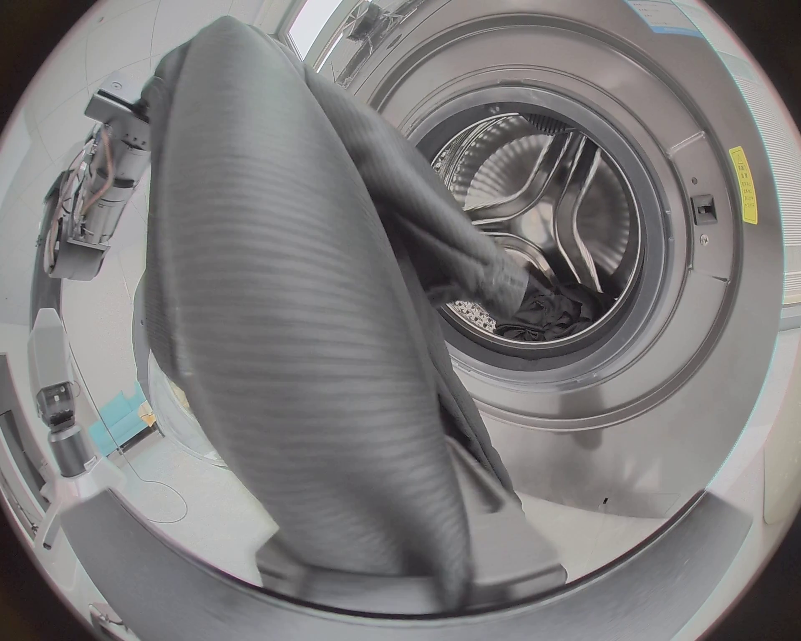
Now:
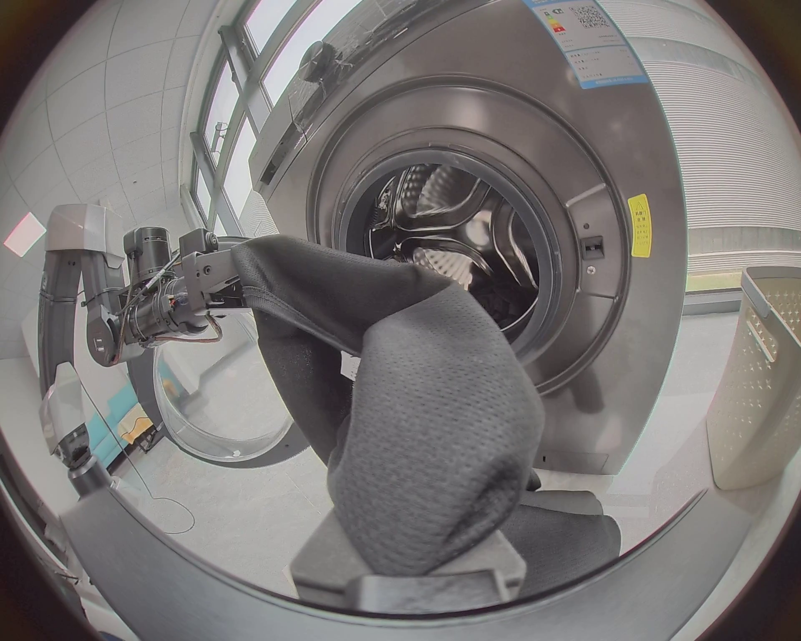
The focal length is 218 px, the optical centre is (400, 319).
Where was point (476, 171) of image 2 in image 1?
[559, 107]
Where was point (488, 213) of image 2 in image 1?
[550, 203]
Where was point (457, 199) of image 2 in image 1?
[514, 188]
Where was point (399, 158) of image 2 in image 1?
[462, 100]
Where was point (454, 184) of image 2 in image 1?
[512, 169]
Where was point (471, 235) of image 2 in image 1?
[528, 232]
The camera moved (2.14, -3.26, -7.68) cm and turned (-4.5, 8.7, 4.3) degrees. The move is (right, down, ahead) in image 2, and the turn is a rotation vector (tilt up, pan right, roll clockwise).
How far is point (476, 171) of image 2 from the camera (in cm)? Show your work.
Same point in image 1: (559, 107)
Lens distortion: too large to triangulate
Estimated depth ≈ 17.5 cm
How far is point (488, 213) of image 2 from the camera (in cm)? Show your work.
Same point in image 1: (550, 203)
Lens distortion: too large to triangulate
Estimated depth ≈ 42.5 cm
